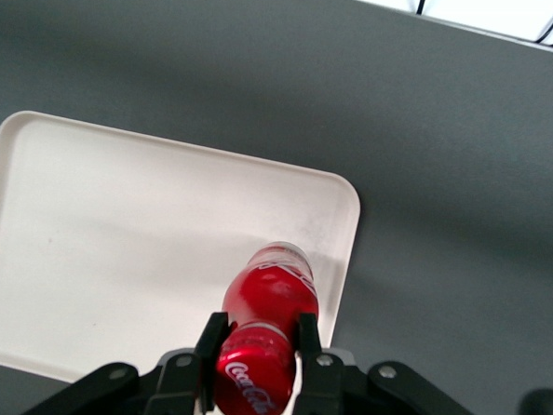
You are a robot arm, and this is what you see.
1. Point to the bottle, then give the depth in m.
(268, 307), 0.148 meters
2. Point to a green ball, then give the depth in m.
I can't spot any green ball.
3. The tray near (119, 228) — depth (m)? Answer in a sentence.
I'd say 0.372 meters.
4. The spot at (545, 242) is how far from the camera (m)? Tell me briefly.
0.342 meters, roughly.
